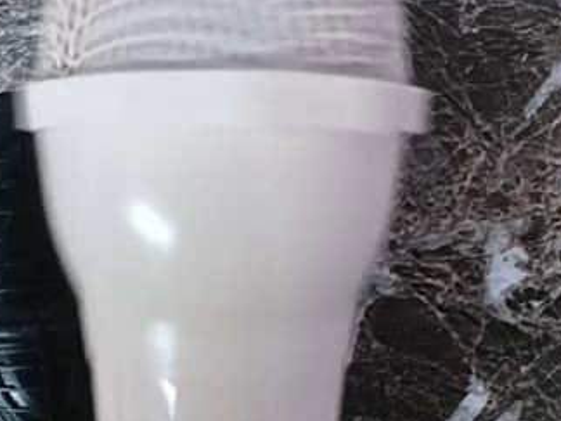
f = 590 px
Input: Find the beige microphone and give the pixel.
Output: (215, 278)
